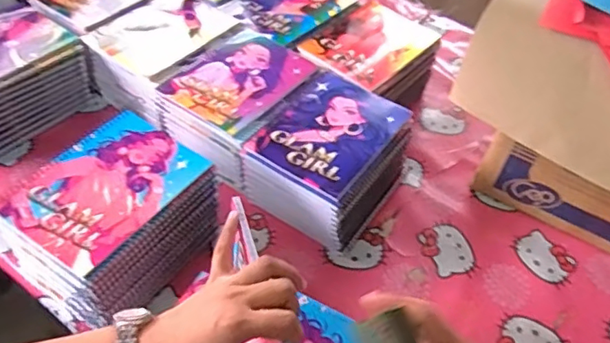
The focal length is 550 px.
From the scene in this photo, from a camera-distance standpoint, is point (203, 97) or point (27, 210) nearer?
point (27, 210)

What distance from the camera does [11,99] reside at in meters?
0.80

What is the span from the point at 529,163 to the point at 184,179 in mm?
461

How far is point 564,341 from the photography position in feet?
2.23

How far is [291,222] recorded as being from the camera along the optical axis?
2.500 ft

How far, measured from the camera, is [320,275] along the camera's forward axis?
2.392 feet

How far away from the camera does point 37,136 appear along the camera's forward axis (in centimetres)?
85.0

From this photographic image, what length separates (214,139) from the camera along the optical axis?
2.517ft

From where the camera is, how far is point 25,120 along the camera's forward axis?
32.67 inches

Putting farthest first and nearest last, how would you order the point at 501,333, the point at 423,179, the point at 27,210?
the point at 423,179 > the point at 501,333 > the point at 27,210

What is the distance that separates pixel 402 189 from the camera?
2.717ft

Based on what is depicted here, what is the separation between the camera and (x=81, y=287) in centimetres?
57.5

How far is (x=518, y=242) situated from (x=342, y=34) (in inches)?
16.72

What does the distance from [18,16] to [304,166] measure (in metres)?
0.53

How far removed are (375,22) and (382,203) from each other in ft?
1.02

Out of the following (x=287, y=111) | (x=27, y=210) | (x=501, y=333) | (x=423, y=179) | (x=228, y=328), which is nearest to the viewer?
(x=228, y=328)

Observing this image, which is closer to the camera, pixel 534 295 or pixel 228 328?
pixel 228 328

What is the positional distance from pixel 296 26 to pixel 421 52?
8.25 inches

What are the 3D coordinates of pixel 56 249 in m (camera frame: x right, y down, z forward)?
(-0.258, 0.081, 0.582)

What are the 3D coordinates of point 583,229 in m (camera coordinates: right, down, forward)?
(0.412, 0.085, 0.795)

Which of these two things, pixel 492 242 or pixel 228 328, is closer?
pixel 228 328

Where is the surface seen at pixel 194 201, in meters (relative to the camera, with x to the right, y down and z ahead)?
(-0.132, 0.035, 0.663)

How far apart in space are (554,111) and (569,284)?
26.3 centimetres
